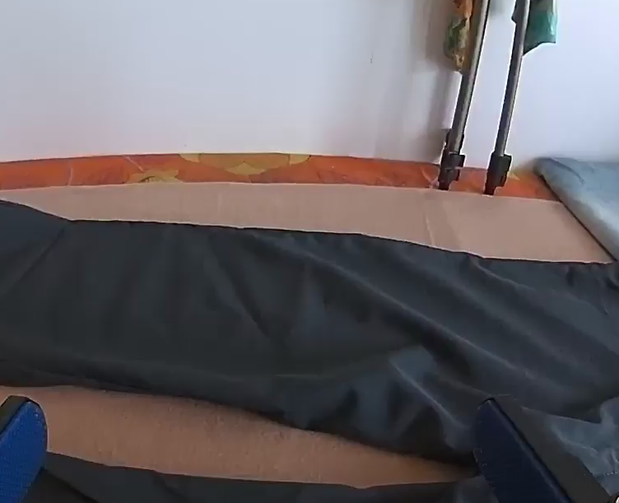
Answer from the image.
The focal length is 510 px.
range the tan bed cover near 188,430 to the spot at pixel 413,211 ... 31.6 centimetres
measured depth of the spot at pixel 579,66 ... 56.7 centimetres
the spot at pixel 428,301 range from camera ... 38.6 centimetres
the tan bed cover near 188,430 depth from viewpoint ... 28.6 centimetres
